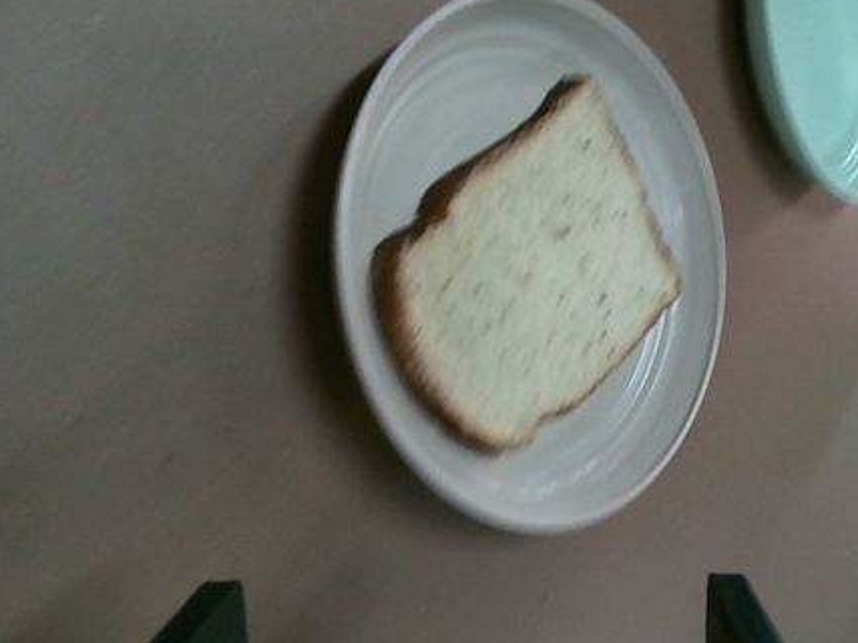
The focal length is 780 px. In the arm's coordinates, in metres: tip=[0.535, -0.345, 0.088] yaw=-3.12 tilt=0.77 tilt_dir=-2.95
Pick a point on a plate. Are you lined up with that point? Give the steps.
Plate: pixel (473, 71)
Spot straight below the gripper: (272, 516)
Error right in the picture ≈ 0.077 m
Error up in the picture ≈ 0.151 m
Picture right, in the arm's axes = (cos(yaw), sin(yaw)) = (cos(-3.12), sin(-3.12)) = (-1.000, -0.022)
Picture up, in the arm's axes = (-sin(yaw), cos(yaw)) = (0.022, -1.000)
Move = error right × picture right + error up × picture up = 0.077 × (-1.000, -0.022) + 0.151 × (0.022, -1.000) = (-0.074, -0.153) m
Target = tip + move = (0.535, -0.345) + (-0.074, -0.153) = (0.461, -0.498) m
Distance to move = √((-0.074)² + (-0.153)²) = 0.170 m
Lined up (within 0.02 m)? 0.170 ≥ 0.02, so no
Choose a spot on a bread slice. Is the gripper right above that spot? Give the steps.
Bread slice: pixel (531, 272)
Spot straight below the gripper: (272, 516)
Error right in the picture ≈ 0.092 m
Error up in the picture ≈ 0.076 m
Picture right, in the arm's axes = (cos(yaw), sin(yaw)) = (cos(-3.12), sin(-3.12)) = (-1.000, -0.022)
Picture up, in the arm's axes = (-sin(yaw), cos(yaw)) = (0.022, -1.000)
Move = error right × picture right + error up × picture up = 0.092 × (-1.000, -0.022) + 0.076 × (0.022, -1.000) = (-0.090, -0.078) m
Target = tip + move = (0.535, -0.345) + (-0.090, -0.078) = (0.445, -0.423) m
Distance to move = √((-0.090)² + (-0.078)²) = 0.119 m
Lined up (within 0.02 m)? 0.119 ≥ 0.02, so no
